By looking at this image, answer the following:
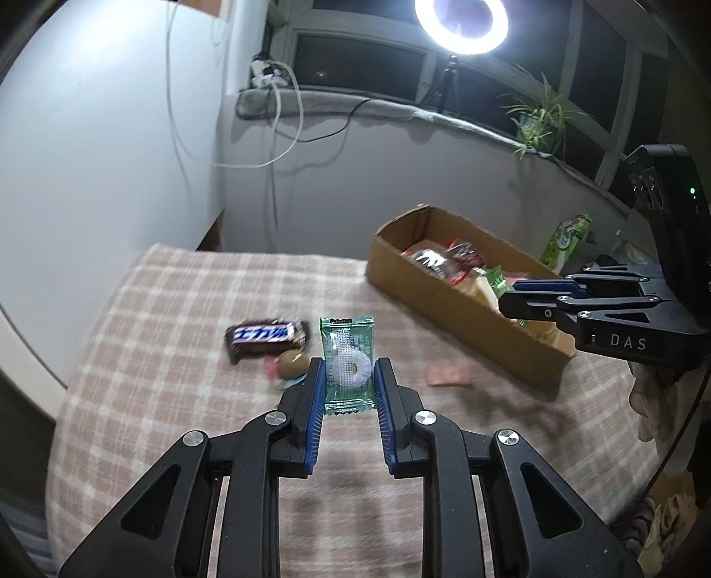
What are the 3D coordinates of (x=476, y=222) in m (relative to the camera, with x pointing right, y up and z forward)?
(0.384, 0.223, 0.753)

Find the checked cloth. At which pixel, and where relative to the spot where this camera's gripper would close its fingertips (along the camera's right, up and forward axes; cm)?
[177, 311], offset (-18.2, 1.8, 11.7)

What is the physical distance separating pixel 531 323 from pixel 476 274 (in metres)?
0.093

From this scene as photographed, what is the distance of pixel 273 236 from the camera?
753 millimetres

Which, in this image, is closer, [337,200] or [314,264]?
[314,264]

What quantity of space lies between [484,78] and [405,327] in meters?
0.790

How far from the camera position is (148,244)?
13.15 inches

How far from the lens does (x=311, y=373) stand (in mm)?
107

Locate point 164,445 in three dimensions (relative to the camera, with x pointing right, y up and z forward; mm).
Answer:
(-144, -115, 151)

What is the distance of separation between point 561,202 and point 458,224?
2.252ft

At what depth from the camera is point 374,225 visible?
2.459ft

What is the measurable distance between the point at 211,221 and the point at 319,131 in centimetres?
34.1

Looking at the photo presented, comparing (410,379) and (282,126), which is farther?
(282,126)

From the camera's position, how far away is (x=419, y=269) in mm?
260

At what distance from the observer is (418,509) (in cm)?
15.0

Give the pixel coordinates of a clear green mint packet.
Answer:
[347,365]

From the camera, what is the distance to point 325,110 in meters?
0.525

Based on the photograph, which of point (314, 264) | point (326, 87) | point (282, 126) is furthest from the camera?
point (326, 87)

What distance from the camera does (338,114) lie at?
0.538 metres
